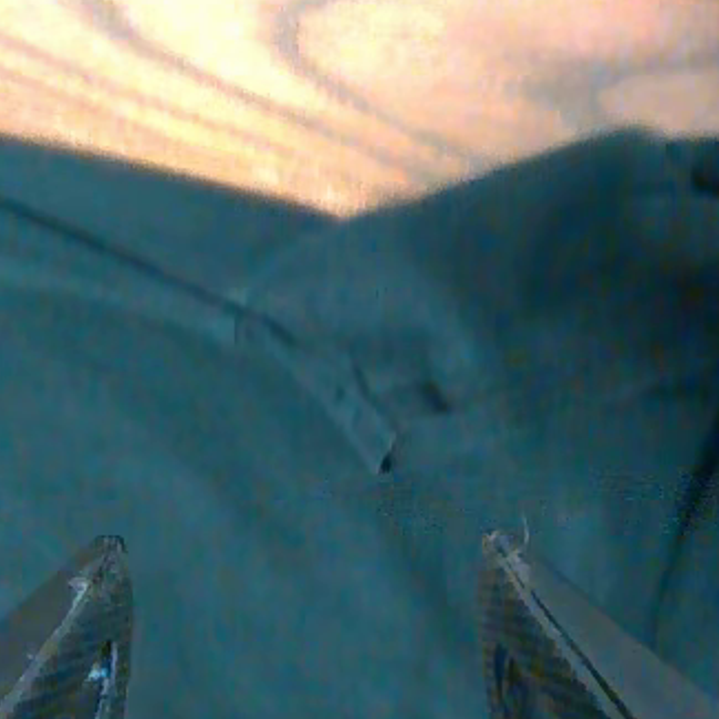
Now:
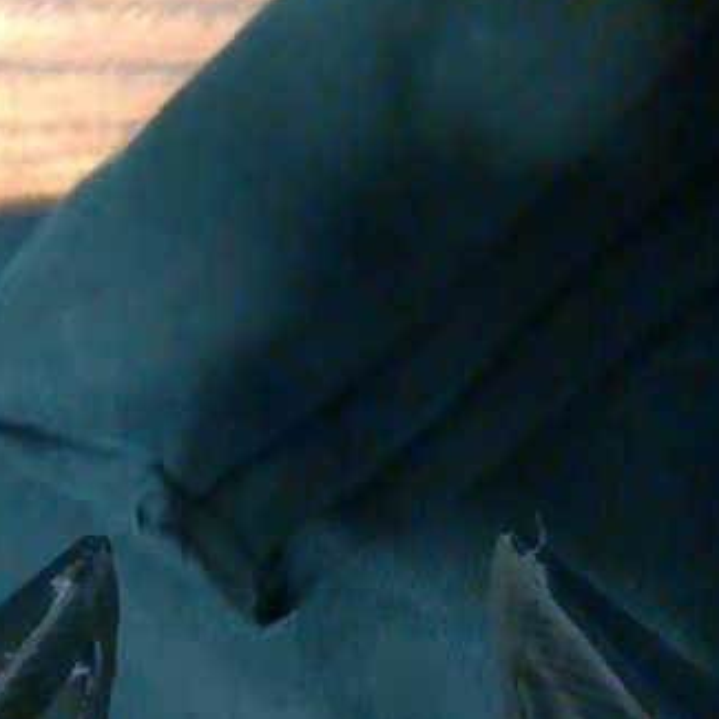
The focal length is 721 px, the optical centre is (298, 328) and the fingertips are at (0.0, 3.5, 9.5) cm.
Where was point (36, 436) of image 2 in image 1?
[284, 334]
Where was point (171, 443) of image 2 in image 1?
[358, 368]
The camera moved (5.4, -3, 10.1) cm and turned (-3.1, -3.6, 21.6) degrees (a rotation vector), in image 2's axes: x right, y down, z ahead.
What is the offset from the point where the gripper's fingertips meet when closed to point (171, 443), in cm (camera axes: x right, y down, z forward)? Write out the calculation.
Same point in image 1: (358, 368)
Lens distortion: small
Without the rotation = (358, 368) rotated by (3.1, 3.6, -21.6) degrees = (406, 296)
Disparity in x = 406 - 171 = 235 px
Pixels from centre = 406 - 298 = 108 px
Depth = (focal length * move right - pixels from centre * move ahead) / disparity = (721 * 5.4 - 108 * 10.1) / 235 = (3893.4 - 1090.8) / 235 = 2802.6 / 235 = 11.9 cm
Right of the camera = (x - centre x) * depth / focal length = (171 - 298) * 11.9 / 721 = -2.1 cm
Down from the camera = (y - centre y) * depth / focal length = (443 - 328) * 11.9 / 721 = 1.9 cm
Offset = (right, down, depth) - fingertips = (-2.1, 1.9, 11.9) - (0.0, 3.5, 9.5) = (-2.1, -1.6, 2.4) cm
Is that point where the fingertips would close? no
